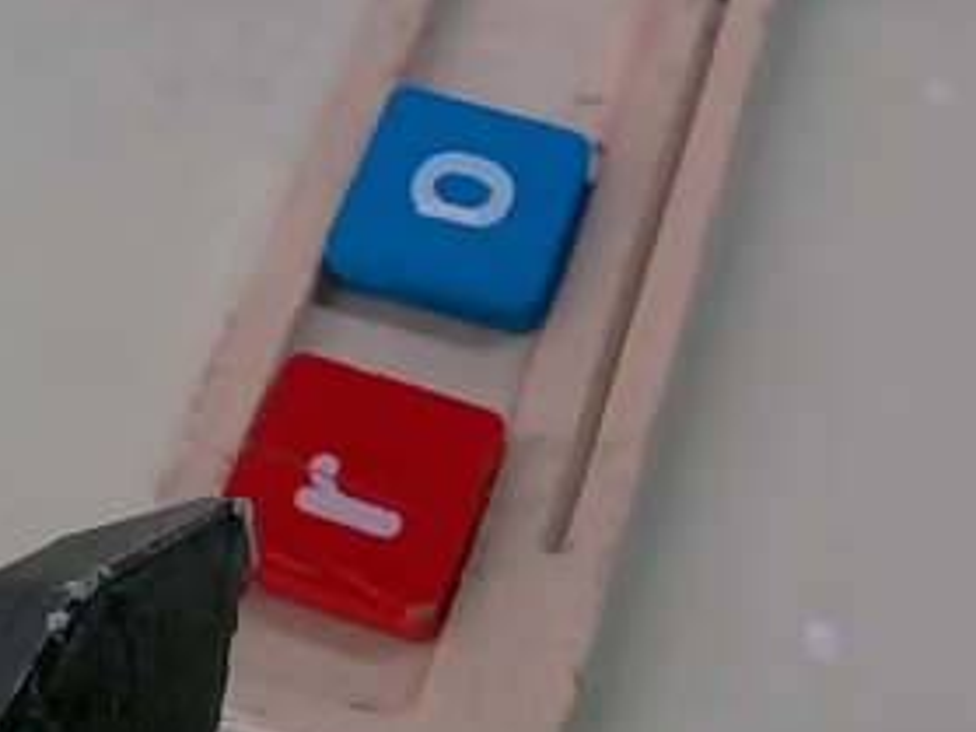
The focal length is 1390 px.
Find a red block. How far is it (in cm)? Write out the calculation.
Pixel: (365, 474)
Opposite edges: (241, 453), (472, 533)
Size in the image = sqrt((472 - 241)^2 + (533 - 453)^2) = 244 px
True size ≈ 3.2 cm
Depth = focal length * true size / size in the image = 1390 * 3.2 / 244 = 18.2 cm
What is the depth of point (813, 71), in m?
0.223
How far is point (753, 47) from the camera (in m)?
0.221
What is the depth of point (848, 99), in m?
0.222
